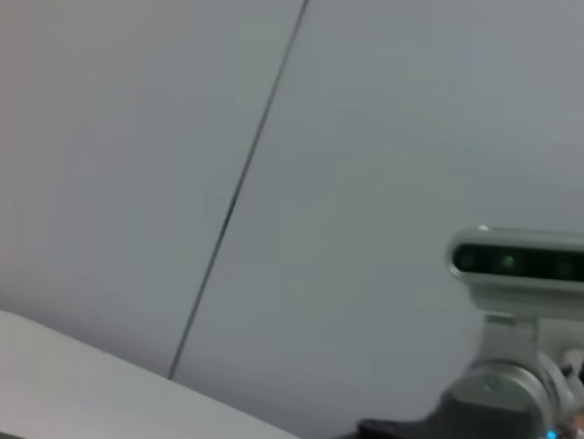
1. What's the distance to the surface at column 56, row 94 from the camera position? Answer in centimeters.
Around 92.0 centimeters.
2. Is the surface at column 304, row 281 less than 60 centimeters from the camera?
nope
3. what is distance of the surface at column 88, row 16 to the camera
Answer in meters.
0.917 meters or so.
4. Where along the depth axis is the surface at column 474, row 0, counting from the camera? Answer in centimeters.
That's 85.0 centimeters.
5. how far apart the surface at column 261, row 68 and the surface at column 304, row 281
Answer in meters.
That's roughly 0.224 meters.
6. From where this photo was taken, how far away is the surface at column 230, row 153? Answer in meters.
Close to 0.884 meters.
